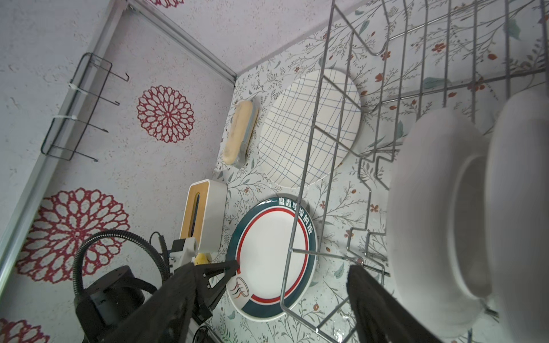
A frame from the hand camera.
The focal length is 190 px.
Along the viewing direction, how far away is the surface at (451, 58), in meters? 0.271
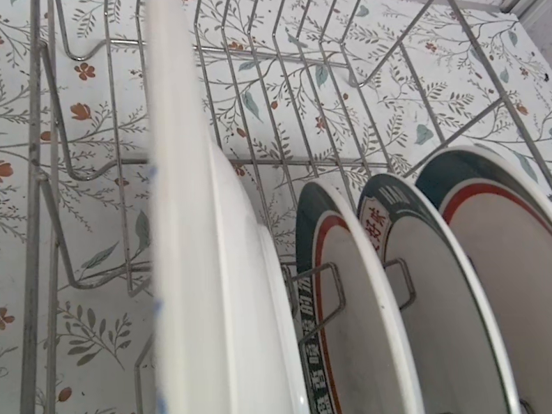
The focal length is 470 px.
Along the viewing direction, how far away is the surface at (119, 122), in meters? 0.354
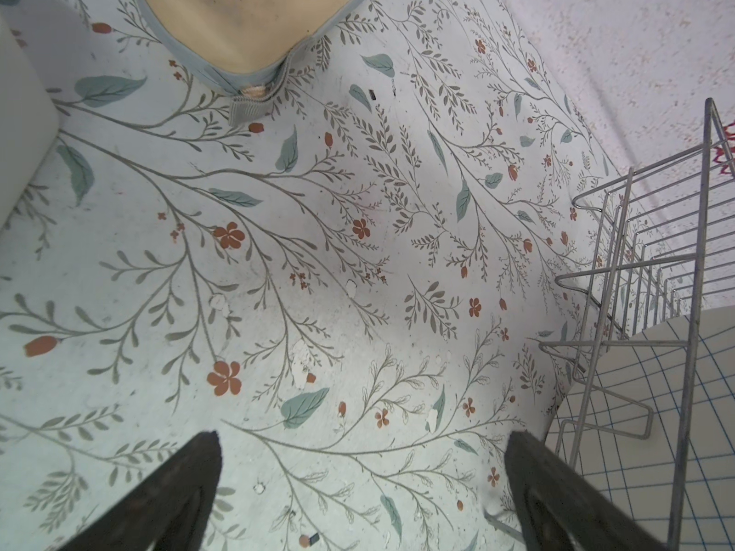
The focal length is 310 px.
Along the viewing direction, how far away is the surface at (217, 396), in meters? 0.168
